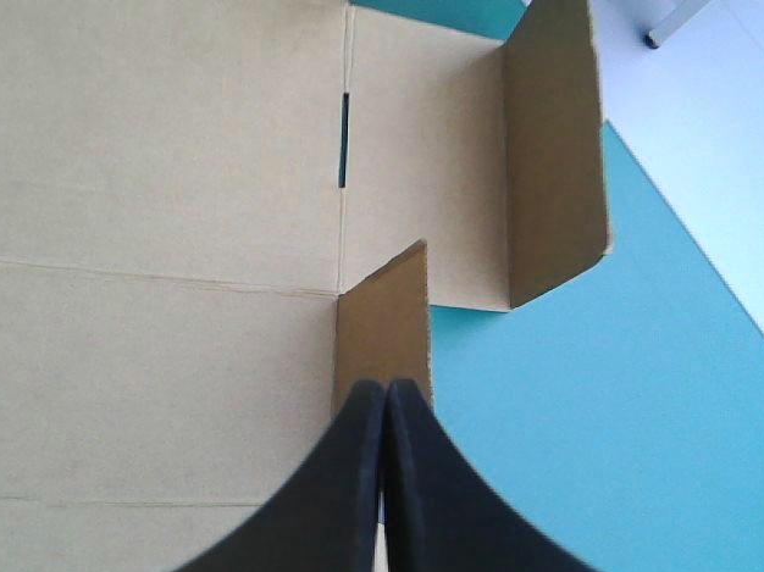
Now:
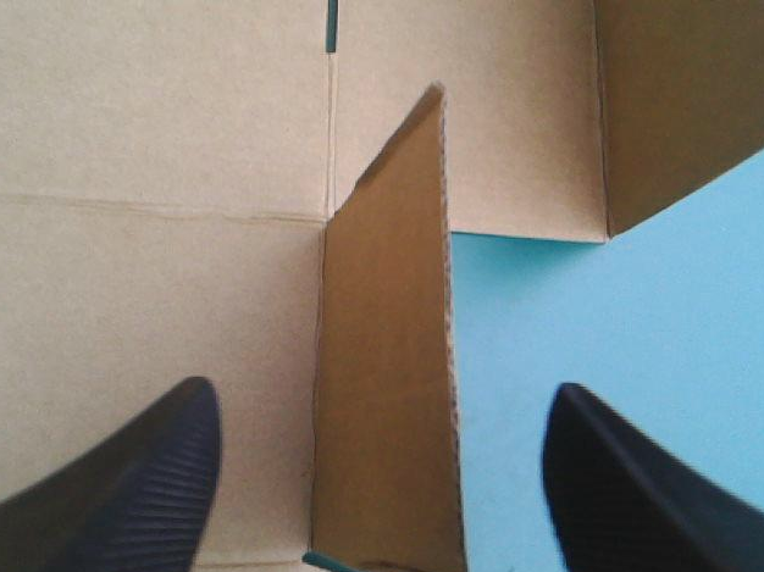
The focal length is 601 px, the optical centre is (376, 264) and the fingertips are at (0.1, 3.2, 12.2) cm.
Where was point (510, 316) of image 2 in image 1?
[449, 357]
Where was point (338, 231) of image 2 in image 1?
[350, 303]
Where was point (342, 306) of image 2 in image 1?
[354, 349]
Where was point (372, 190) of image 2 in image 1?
[379, 284]
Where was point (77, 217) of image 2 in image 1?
[185, 290]
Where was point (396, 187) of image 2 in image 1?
[396, 285]
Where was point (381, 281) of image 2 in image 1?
[386, 335]
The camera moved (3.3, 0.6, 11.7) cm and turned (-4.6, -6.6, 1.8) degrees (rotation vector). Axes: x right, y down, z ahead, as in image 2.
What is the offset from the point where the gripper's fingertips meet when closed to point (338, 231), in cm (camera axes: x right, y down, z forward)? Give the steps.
Same point in image 1: (350, 303)
Lens distortion: small
With the camera's turn undone = (350, 303) rotated by (4.6, 6.6, -1.8) degrees = (420, 254)
Shift in x = 420 - 338 = 82 px
Pixels from centre = 420 - 376 = 44 px
Depth = (focal length · move right - pixels from centre · move ahead) / shift = (601 · 3.3 - 44 · 11.7) / 82 = (1983.3 - 514.8) / 82 = 1468.5 / 82 = 17.9 cm
Right of the camera = (x - centre x) · depth / focal length = (338 - 376) · 17.9 / 601 = -1.1 cm
Down from the camera = (y - centre y) · depth / focal length = (231 - 264) · 17.9 / 601 = -1.0 cm
Offset = (right, down, depth) - fingertips = (-1.1, -1.0, 17.9) - (0.1, 3.2, 12.2) = (-1.2, -4.2, 5.7) cm
Would closing now pinch that exact spot? no
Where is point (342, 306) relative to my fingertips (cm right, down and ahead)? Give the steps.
Same point in image 1: (354, 349)
Lens distortion: small
With the camera's turn undone = (354, 349) rotated by (4.6, 6.6, -1.8) degrees = (425, 300)
Shift in x = 425 - 342 = 83 px
Pixels from centre = 425 - 376 = 49 px
Depth = (focal length · move right - pixels from centre · move ahead) / shift = (601 · 3.3 - 49 · 11.7) / 83 = (1983.3 - 573.3) / 83 = 1410 / 83 = 17.0 cm
Right of the camera = (x - centre x) · depth / focal length = (342 - 376) · 17.0 / 601 = -1.0 cm
Down from the camera = (y - centre y) · depth / focal length = (306 - 264) · 17.0 / 601 = 1.2 cm
Offset = (right, down, depth) - fingertips = (-1.0, 1.2, 17.0) - (0.1, 3.2, 12.2) = (-1.1, -2.0, 4.8) cm
Would closing now pinch that exact spot? no
